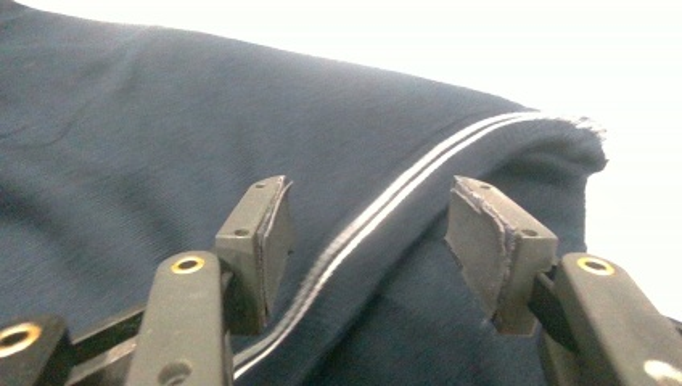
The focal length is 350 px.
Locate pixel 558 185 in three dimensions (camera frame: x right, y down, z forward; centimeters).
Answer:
(10.2, -0.3, 16.2)

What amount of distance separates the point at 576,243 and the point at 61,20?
38.8 centimetres

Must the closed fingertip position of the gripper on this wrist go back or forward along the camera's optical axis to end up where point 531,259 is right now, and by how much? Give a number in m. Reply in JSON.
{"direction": "back", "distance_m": 0.038}

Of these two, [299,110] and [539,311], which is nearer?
[539,311]

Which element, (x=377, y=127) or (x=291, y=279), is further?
(x=377, y=127)

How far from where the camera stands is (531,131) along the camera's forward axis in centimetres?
15.1

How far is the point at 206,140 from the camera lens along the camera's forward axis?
18.8cm

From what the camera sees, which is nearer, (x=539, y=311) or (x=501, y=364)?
(x=539, y=311)

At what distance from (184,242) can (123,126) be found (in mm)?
100

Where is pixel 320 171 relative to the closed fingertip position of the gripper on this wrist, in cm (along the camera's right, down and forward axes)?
(-1.8, -1.7, 5.6)

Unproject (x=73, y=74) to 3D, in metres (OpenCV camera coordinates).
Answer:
(-0.183, -0.081, 0.237)

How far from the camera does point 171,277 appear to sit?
65 millimetres

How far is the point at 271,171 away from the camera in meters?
0.174

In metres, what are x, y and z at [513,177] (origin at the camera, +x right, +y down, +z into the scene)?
(0.081, -0.007, 0.162)

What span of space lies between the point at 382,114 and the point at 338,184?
0.046m

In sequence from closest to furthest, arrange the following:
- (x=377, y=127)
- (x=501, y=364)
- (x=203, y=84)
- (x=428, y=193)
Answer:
(x=501, y=364) < (x=428, y=193) < (x=377, y=127) < (x=203, y=84)

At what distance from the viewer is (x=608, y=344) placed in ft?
0.160

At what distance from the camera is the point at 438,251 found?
134 millimetres

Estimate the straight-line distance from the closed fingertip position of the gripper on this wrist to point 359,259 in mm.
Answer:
17

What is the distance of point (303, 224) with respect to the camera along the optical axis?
0.147 metres

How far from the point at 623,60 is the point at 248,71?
0.825 feet

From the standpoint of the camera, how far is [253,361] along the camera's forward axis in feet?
0.319

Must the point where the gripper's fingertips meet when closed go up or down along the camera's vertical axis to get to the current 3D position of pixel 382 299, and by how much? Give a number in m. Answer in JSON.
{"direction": "down", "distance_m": 0.030}

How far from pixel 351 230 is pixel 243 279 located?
0.186 ft

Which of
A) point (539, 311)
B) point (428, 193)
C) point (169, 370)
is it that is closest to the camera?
point (169, 370)

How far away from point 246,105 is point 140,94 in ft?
0.243

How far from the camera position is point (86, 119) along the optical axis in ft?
0.680
